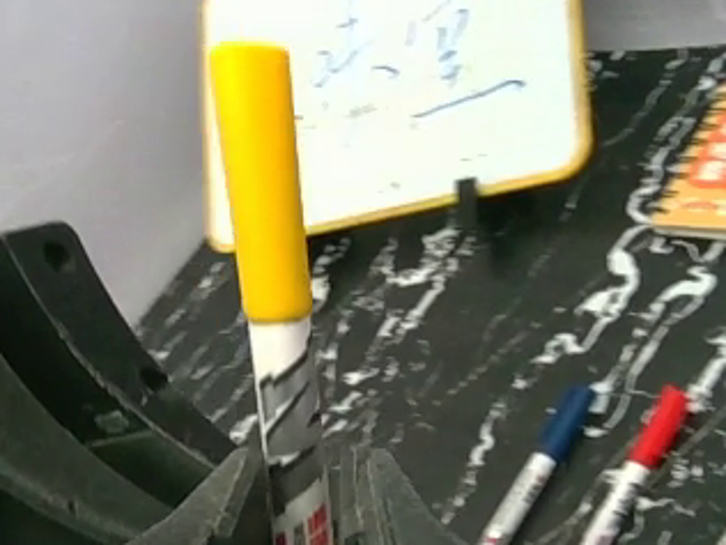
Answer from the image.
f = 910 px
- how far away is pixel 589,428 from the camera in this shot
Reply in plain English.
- About 426 mm from the camera.
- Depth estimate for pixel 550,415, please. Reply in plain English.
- It's about 444 mm away.
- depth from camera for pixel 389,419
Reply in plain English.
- 502 mm from the camera.
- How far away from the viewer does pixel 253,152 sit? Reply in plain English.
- About 136 mm from the camera.
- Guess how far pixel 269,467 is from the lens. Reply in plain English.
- The depth is 146 mm.
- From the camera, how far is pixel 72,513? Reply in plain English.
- Approximately 141 mm.
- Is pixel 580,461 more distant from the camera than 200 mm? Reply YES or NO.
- YES
